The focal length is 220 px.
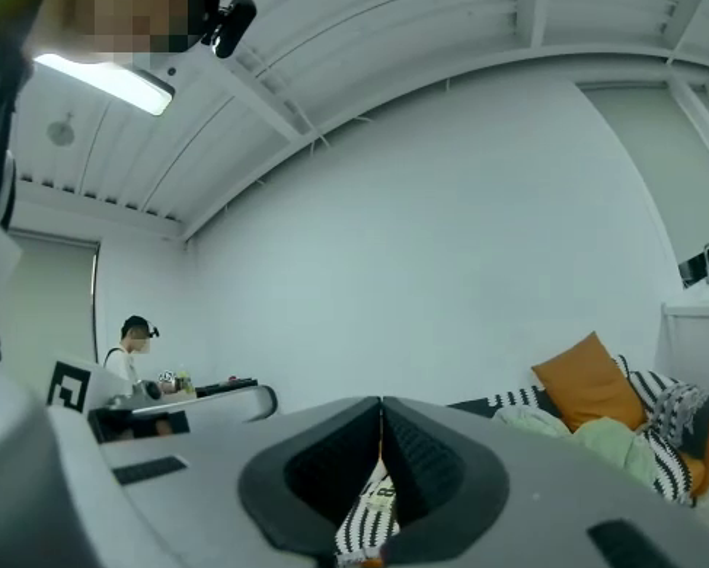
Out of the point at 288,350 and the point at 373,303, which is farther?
the point at 288,350

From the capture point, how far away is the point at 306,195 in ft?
5.537

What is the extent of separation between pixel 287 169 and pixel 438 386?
205.3 cm

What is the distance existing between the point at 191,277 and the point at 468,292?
2.874 metres

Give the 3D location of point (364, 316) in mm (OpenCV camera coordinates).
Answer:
(61, 202, 1347)

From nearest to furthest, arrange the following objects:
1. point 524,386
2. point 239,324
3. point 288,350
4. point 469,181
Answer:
point 524,386
point 469,181
point 288,350
point 239,324

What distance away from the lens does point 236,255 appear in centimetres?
202.2

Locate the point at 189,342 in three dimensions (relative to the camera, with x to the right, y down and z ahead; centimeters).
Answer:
(-180.3, 61.7, 211.5)

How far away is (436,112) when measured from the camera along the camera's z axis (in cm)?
126.6

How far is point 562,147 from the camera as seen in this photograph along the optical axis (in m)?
0.863

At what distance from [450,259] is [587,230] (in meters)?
0.813

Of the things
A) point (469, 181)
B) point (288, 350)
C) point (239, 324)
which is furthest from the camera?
point (239, 324)

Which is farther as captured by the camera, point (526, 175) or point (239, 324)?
point (239, 324)

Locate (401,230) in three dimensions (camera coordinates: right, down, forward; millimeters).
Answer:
(278, -326, 1297)

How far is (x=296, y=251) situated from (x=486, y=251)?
130.7 centimetres

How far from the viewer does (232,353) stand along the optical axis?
1.933 meters

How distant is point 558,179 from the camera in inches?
34.61

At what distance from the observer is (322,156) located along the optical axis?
5.474 feet

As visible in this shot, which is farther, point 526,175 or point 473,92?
point 473,92

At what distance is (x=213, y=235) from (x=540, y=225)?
9.641 ft

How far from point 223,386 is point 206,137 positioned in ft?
6.189

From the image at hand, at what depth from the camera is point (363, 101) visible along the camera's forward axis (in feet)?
4.270

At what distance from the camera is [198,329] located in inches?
88.80
